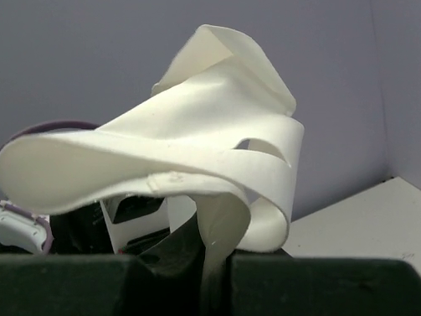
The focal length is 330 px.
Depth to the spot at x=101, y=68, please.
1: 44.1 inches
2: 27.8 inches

2: 27.8 inches

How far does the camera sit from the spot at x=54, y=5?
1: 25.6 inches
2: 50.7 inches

1: 25.6 inches

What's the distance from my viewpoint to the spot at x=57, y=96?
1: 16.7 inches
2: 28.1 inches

2: 28.1 inches

